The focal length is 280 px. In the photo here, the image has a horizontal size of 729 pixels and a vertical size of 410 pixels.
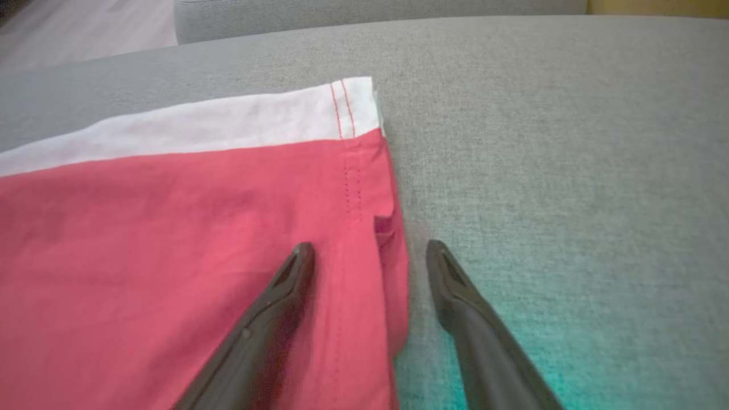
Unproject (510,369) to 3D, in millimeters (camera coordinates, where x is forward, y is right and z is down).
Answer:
(61, 32, 31)

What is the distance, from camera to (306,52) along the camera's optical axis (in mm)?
187

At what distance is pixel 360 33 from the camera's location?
0.628 feet

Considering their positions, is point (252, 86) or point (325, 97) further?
point (252, 86)

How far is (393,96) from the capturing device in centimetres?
15.7

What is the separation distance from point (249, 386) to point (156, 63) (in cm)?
25.6

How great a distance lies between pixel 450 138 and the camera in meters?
0.139

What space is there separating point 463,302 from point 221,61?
0.224 m

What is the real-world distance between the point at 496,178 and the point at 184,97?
0.635 ft

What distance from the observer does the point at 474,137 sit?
0.454 feet

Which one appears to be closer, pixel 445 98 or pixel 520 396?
pixel 520 396

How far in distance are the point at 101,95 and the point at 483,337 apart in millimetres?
288

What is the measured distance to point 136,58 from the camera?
22.0 centimetres

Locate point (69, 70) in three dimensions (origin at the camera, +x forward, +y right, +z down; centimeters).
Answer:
(23.0, -26.0, -13.8)

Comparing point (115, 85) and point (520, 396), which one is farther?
point (115, 85)

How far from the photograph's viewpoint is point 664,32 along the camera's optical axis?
157 mm

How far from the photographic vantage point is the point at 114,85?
0.666 ft
